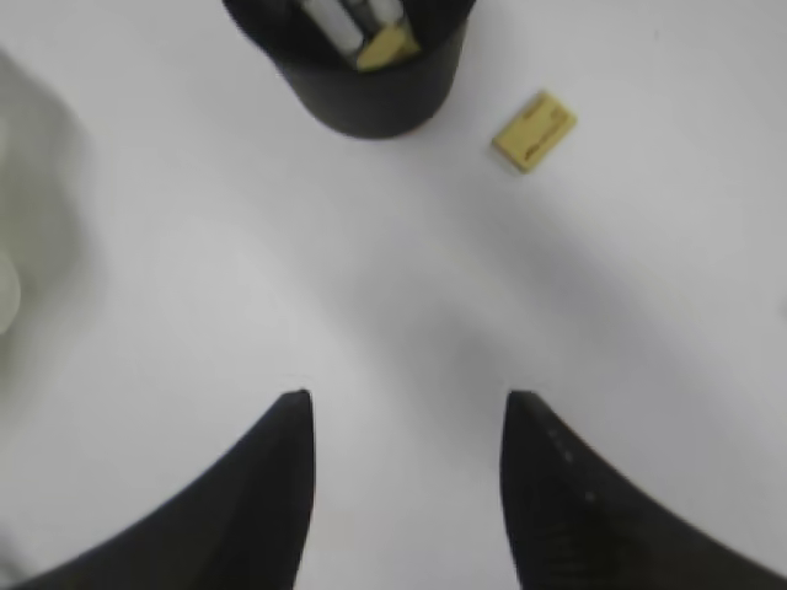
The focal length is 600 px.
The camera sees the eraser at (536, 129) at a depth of 27 centimetres.
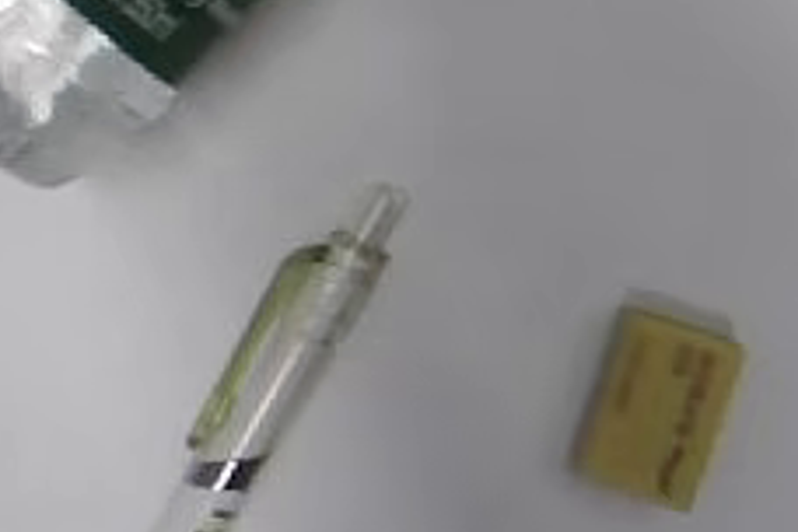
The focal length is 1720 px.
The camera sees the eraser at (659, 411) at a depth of 30 centimetres.
